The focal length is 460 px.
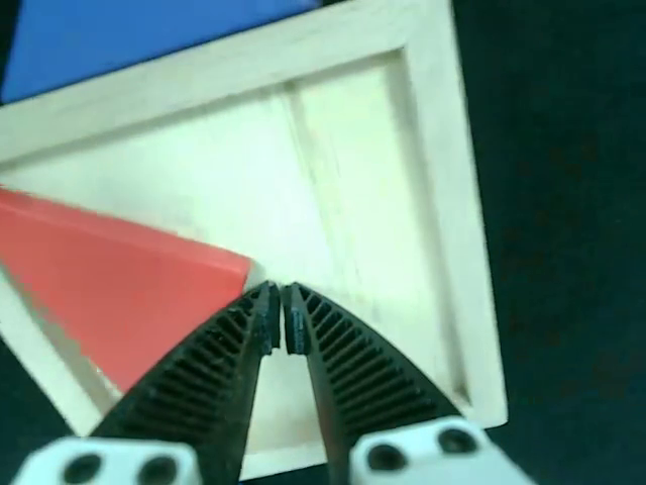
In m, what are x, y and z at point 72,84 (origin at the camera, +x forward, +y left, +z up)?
(0.097, 0.051, 0.032)

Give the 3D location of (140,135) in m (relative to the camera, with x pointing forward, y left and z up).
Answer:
(0.104, 0.040, 0.023)

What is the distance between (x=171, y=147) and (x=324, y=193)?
37 millimetres

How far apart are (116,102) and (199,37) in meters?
0.02

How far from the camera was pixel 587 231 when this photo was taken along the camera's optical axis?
0.12 metres

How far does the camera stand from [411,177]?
0.11m

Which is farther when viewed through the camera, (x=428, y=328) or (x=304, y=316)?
(x=428, y=328)

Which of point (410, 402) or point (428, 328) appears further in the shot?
point (428, 328)

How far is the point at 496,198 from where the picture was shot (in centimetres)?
11.5

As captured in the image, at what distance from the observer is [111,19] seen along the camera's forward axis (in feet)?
0.30

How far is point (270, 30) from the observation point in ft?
0.30

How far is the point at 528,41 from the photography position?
10.0cm

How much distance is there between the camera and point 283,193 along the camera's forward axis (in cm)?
11.2

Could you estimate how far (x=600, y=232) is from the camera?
0.12m

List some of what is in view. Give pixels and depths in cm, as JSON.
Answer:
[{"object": "red triangle", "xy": [122, 293], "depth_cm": 11.7}, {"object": "tray", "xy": [459, 233], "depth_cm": 11.5}]

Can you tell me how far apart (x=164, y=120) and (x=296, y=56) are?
0.108 ft

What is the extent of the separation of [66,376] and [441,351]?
106 mm

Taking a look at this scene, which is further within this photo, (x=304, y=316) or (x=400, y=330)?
(x=400, y=330)
